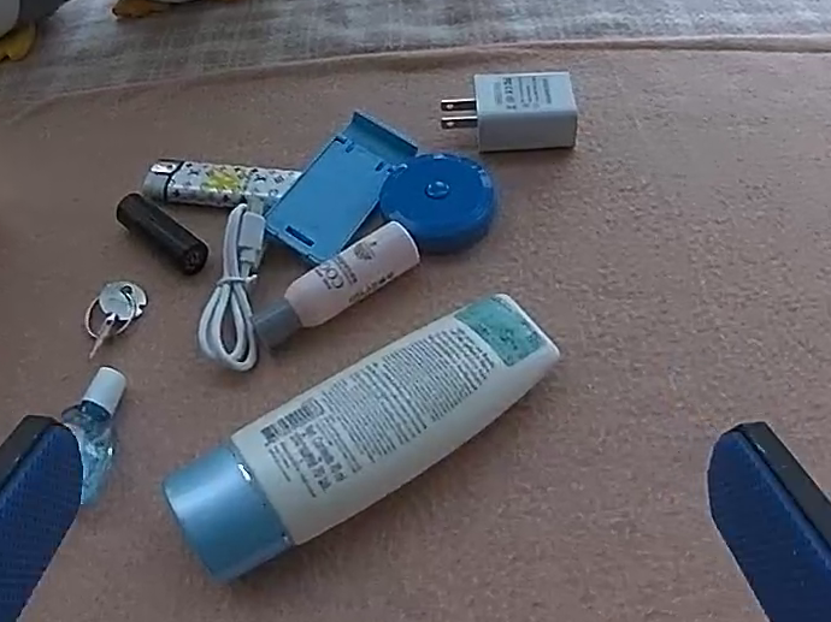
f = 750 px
Give an estimate of the distance between the small blue bottle at [90, 424] and the white charger at [512, 108]. Give it in centimeters. -> 22.5 cm
Determine the physical width of the white charger. Give it in centimeters. -> 3.7 cm
